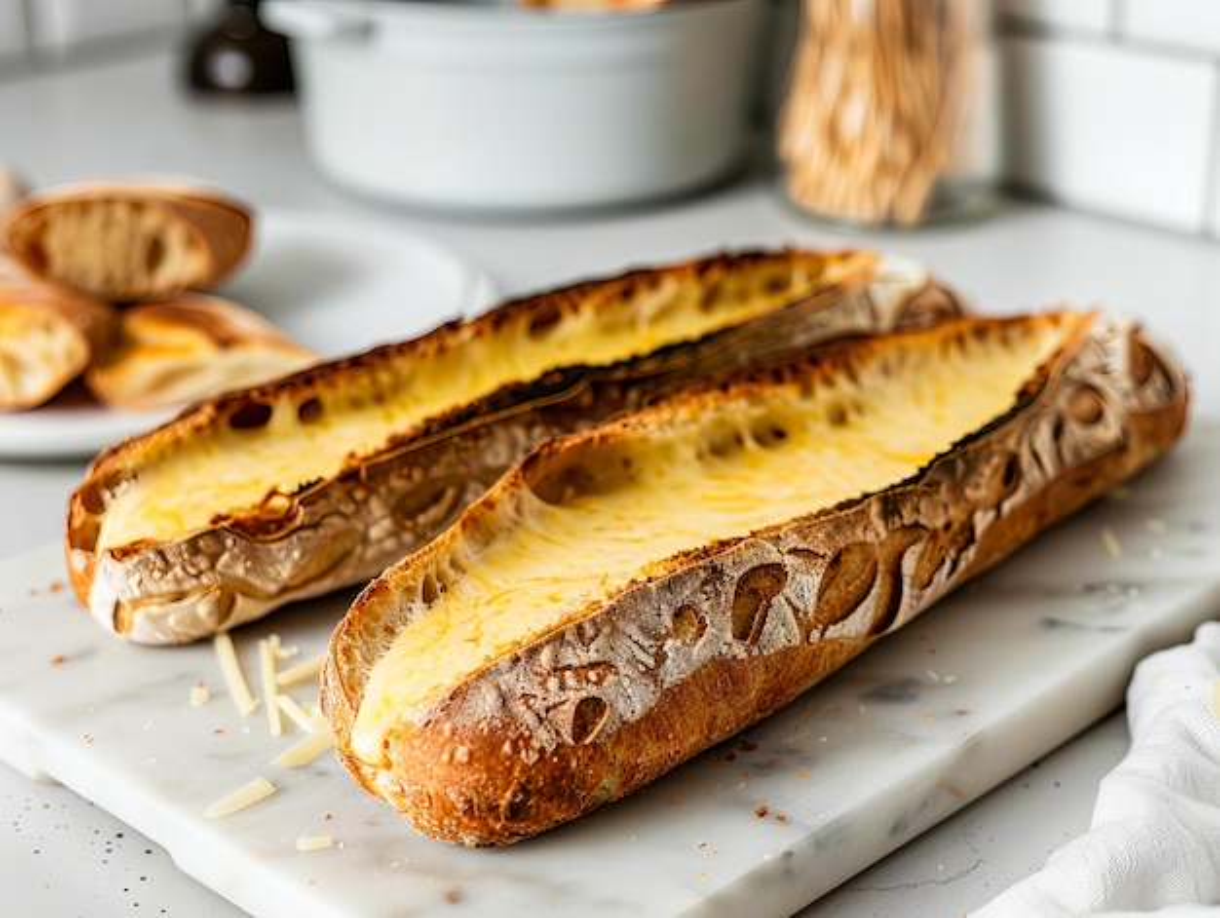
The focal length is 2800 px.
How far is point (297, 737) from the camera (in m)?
0.775
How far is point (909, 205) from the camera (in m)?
1.199
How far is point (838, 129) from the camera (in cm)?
118.7
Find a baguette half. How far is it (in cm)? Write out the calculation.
Location: (425, 429)
Opposite edges: (75, 570), (916, 266)
Size in the image = √((916 − 75)² + (570 − 266)²) = 894 px
Real size ≈ 27.0 cm
Distance = focal length × real size ÷ size in the image = 2800 × 27.0 ÷ 894 = 84.6 cm
